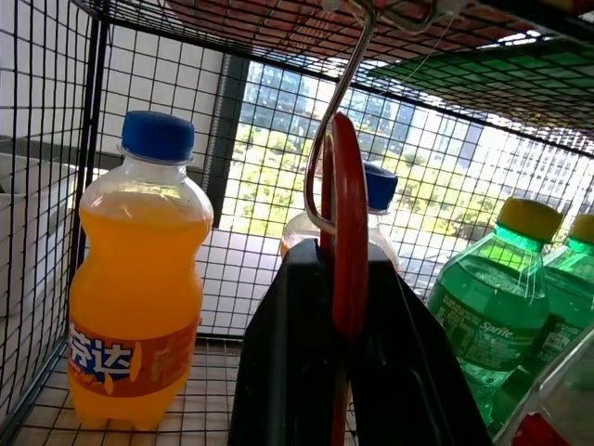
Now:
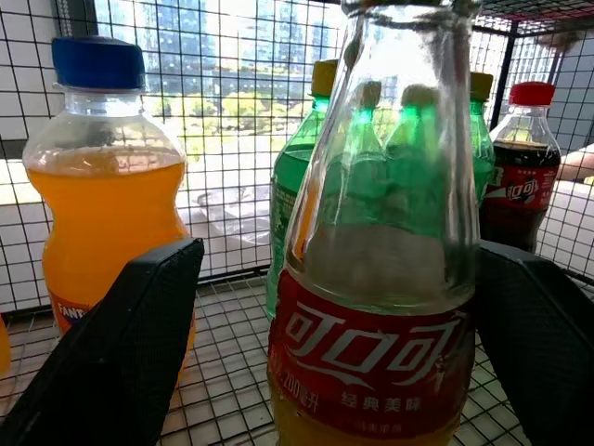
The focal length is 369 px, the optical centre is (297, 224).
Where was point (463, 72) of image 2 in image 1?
moved
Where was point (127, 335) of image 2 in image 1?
on the gripper
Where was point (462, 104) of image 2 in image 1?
moved
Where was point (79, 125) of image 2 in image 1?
moved
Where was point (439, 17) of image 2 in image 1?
moved
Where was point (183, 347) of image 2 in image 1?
on the gripper
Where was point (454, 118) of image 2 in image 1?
moved
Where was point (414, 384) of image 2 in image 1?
moved
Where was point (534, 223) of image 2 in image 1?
out of view
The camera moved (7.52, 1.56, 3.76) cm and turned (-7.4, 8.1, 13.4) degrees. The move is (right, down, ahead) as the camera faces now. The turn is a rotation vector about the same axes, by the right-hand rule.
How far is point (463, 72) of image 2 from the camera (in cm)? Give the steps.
Match in image 1: it moved, so can't triangulate
Depth ≈ 7.8 cm
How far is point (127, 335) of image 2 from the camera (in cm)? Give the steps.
Match in image 1: it moves with the camera, so can't triangulate
Depth ≈ 5.8 cm
